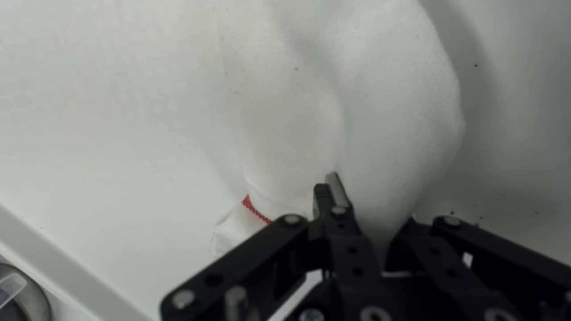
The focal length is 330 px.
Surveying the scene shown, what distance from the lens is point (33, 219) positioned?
29.2 centimetres

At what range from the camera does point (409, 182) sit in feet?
0.42

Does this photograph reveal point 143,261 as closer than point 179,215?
No

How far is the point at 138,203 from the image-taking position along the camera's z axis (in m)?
0.26

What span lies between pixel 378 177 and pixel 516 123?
0.10 meters

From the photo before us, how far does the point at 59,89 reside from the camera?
0.24 metres

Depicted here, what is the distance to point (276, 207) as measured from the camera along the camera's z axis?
200 millimetres

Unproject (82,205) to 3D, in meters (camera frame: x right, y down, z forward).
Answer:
(-0.170, 0.036, 0.273)

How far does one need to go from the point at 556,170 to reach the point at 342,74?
128mm

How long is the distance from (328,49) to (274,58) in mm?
31

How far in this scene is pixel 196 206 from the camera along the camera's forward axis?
0.801 ft

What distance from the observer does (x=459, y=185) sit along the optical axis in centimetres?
19.1

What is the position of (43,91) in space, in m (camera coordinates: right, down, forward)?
(-0.179, -0.052, 0.243)

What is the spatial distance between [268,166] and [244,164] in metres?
0.02

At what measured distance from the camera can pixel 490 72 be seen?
0.550 ft

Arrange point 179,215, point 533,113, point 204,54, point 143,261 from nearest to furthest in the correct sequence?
point 533,113, point 204,54, point 179,215, point 143,261

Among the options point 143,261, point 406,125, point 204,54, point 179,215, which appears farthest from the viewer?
point 143,261

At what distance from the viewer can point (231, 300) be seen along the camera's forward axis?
0.08m

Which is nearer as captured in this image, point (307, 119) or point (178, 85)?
point (307, 119)

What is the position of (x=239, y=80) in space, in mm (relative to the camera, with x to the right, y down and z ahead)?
(-26, -46, 184)

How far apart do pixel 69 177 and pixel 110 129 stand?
0.212 feet

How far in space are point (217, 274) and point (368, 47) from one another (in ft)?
0.36

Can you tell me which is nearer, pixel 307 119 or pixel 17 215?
pixel 307 119
